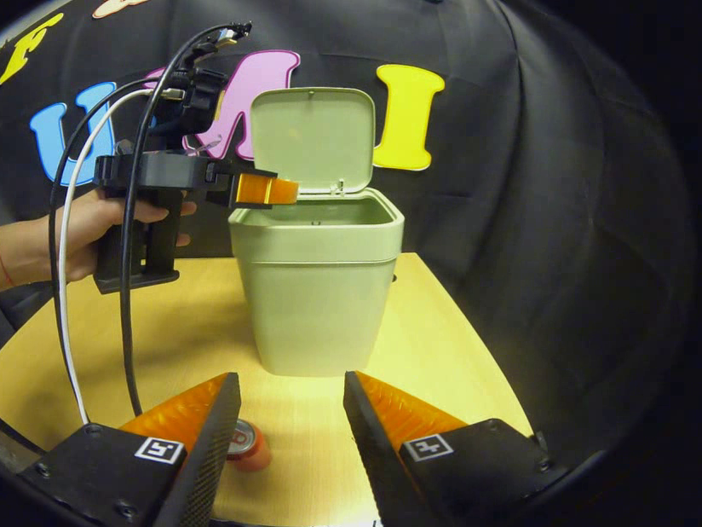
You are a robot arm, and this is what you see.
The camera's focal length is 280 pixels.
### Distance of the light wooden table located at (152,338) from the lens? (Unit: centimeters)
41.9cm

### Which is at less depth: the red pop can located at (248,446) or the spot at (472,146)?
the red pop can located at (248,446)

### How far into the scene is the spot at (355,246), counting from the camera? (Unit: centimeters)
28.9cm

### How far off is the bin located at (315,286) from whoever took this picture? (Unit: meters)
0.312m

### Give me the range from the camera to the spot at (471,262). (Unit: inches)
33.1in

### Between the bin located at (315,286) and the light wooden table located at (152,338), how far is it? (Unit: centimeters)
38.8cm

